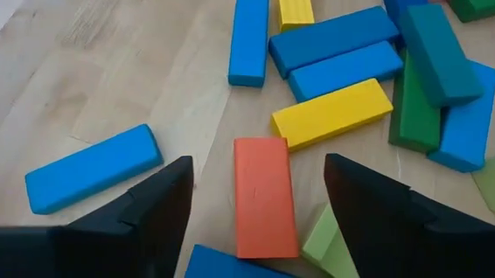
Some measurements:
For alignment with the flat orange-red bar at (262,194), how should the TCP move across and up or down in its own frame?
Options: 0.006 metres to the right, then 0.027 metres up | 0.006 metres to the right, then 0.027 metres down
0.006 metres to the right, then 0.027 metres down
